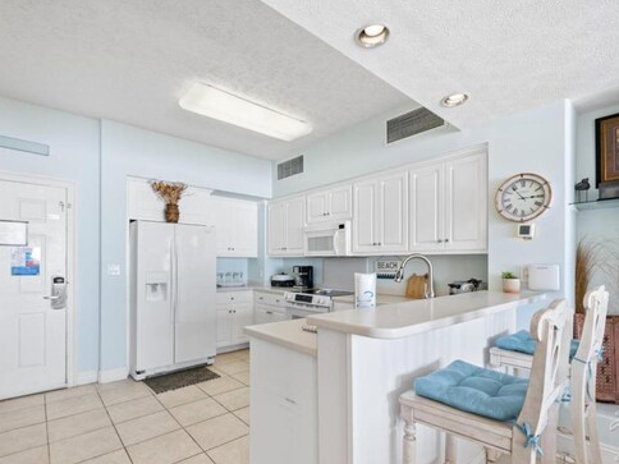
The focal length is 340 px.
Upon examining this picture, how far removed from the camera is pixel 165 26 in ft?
7.24

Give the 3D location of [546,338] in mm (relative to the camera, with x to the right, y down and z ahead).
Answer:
(715, 321, 1013)

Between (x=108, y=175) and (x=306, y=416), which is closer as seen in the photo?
(x=306, y=416)

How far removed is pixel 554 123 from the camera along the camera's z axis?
240cm

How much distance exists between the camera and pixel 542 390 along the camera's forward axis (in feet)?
3.34

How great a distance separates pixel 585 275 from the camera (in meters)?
2.51

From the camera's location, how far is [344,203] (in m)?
4.00

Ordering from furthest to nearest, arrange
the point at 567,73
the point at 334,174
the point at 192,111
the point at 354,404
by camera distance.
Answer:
the point at 334,174 → the point at 192,111 → the point at 567,73 → the point at 354,404

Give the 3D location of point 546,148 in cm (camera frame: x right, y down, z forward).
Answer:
(171, -60, 244)

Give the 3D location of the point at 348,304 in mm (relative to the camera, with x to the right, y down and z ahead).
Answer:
(410, 770, 3530)

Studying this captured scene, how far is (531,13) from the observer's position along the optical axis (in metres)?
1.52

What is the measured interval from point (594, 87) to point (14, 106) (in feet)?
15.9

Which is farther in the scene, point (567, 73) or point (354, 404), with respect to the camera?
point (567, 73)

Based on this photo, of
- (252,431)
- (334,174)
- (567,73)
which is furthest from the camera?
(334,174)

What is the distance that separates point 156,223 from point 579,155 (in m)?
4.05

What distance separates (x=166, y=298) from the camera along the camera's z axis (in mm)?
3844

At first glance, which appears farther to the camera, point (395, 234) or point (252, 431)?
point (395, 234)

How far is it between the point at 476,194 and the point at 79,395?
13.5 feet

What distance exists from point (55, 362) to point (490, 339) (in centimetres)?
398

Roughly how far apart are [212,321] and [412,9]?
3799mm

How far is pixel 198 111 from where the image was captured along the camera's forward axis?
3202 millimetres

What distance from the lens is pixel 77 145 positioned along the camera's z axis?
3.60 meters

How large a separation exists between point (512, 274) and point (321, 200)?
2.37 m
